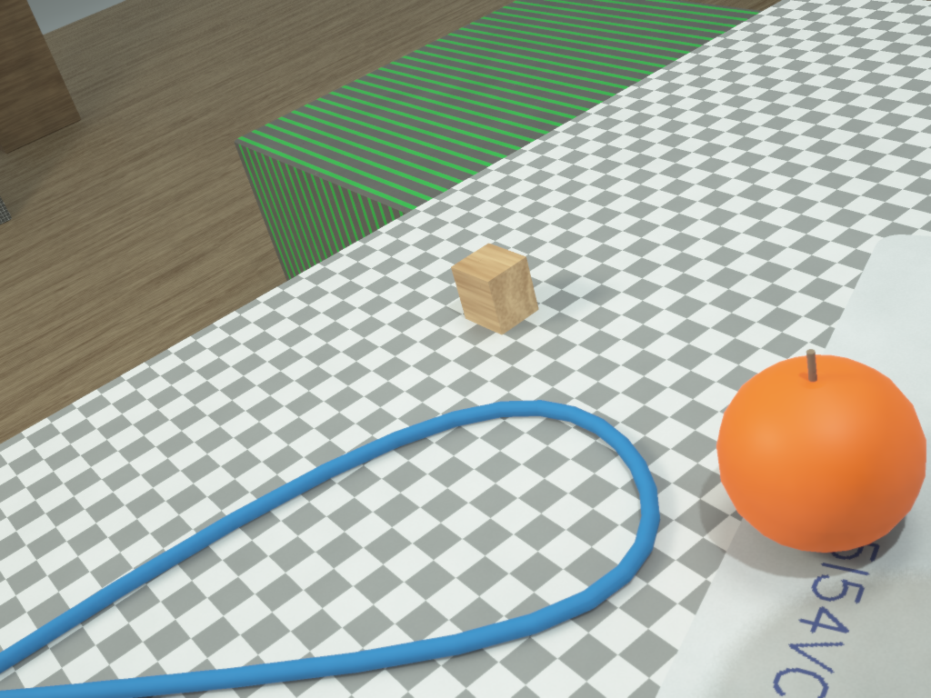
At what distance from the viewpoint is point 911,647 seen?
1.017ft

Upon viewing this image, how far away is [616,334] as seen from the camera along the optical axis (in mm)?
468

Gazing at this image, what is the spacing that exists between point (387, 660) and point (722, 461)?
4.69 inches

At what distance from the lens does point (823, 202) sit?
51.5 cm

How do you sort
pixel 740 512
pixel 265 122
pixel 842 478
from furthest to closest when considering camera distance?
pixel 265 122, pixel 740 512, pixel 842 478

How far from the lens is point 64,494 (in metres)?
0.468

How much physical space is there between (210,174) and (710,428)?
2.467 m

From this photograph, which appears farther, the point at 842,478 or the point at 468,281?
the point at 468,281

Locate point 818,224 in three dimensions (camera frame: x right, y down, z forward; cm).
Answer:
(15.7, -5.5, 50.0)

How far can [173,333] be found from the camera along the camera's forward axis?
211.2cm

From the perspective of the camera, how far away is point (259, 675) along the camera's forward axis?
0.352 metres

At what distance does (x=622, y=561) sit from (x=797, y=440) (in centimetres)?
7.2

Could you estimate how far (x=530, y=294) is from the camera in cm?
49.2

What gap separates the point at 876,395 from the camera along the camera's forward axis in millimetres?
320

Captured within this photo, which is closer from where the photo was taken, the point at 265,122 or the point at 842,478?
the point at 842,478

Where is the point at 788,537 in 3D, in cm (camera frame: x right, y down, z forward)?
(9.4, 5.5, 32.8)

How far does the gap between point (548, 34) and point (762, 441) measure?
1.506 meters

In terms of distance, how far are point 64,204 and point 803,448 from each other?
273.6cm

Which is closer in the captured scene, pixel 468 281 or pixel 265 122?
pixel 468 281

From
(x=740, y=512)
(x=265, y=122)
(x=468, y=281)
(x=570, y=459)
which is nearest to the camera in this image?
(x=740, y=512)

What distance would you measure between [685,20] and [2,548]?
4.649 ft

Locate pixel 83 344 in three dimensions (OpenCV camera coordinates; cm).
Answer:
(-73.5, -0.8, 215.9)

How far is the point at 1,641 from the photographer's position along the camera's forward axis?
1.319ft
